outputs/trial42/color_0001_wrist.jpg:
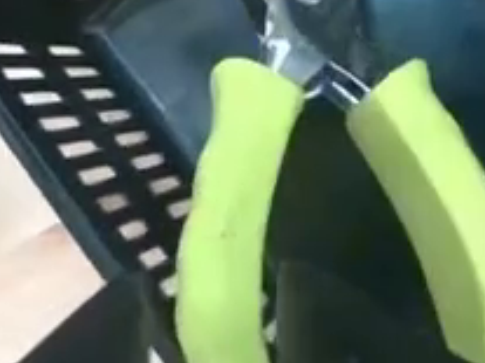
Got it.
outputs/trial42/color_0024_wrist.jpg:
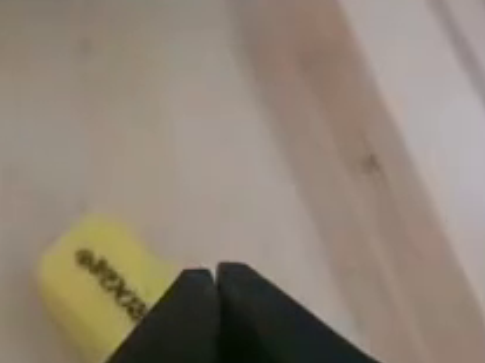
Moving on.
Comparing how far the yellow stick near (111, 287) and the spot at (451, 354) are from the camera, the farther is the spot at (451, 354).
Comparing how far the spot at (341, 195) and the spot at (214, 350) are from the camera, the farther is the spot at (341, 195).
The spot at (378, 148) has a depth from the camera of 0.207 m.
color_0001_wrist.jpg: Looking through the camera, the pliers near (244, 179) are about 0.136 m away.
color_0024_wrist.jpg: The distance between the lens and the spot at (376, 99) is 0.216 m.
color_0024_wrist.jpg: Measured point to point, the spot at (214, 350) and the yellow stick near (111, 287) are 0.068 m apart.
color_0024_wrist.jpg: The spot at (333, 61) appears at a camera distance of 0.217 m.
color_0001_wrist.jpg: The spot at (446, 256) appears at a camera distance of 0.157 m.
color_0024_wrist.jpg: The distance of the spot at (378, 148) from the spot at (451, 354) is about 0.056 m.
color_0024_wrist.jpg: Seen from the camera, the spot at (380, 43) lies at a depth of 0.230 m.
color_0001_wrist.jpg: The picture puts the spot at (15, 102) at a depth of 0.155 m.
